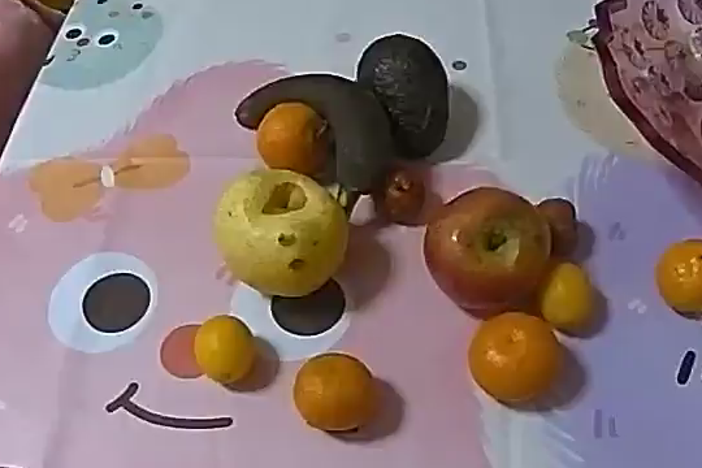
Suppose the picture is drawn on a screen starting at its bottom row. Which shows up first, the oranges or the red apple?
Answer:
the oranges
Nudging the red apple so it sits further from the image's vertical centre line means moving it which way, right or left?
Answer:
right
